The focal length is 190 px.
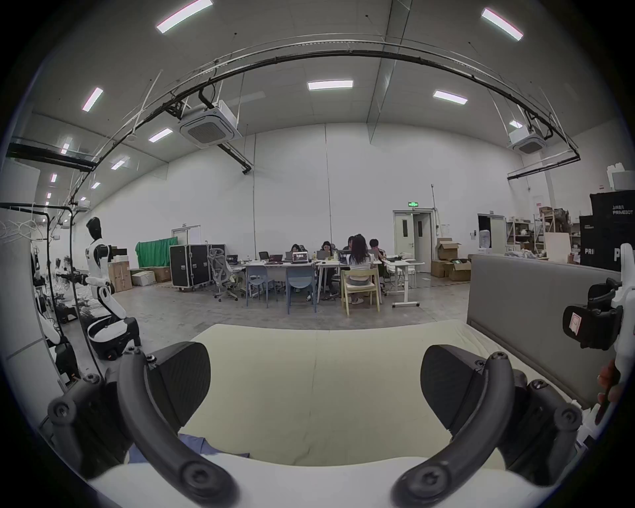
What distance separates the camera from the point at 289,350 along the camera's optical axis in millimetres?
1011

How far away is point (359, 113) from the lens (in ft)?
16.457

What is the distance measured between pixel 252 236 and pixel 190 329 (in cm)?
422.3

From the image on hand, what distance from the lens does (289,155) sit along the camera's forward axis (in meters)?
5.784

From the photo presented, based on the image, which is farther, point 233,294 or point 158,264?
point 158,264

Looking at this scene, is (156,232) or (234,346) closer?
(234,346)

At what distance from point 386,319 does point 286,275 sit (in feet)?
5.536

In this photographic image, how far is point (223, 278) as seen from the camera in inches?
141.98

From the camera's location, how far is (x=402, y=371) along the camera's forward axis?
2.377 ft

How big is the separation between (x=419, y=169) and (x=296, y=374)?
6849mm

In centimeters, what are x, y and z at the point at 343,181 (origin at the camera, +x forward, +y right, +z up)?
(569.1, 80.5, 236.9)

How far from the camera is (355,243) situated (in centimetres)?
274.4

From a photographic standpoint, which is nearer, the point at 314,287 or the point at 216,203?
the point at 314,287

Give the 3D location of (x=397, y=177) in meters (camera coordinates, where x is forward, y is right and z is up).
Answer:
(5.534, 2.636, 2.569)

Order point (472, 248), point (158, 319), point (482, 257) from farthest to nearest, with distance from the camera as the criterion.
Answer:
point (472, 248)
point (158, 319)
point (482, 257)

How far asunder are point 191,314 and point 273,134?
20.452 ft

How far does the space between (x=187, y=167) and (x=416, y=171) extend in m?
8.920

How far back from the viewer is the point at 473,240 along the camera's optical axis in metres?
5.426

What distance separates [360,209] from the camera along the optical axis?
5.701 metres

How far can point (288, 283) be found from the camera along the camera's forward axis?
9.876 ft

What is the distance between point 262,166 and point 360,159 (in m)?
3.353

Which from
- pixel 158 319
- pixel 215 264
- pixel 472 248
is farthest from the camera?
pixel 472 248

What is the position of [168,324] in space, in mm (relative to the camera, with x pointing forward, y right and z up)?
(2256, -2400, -1121)
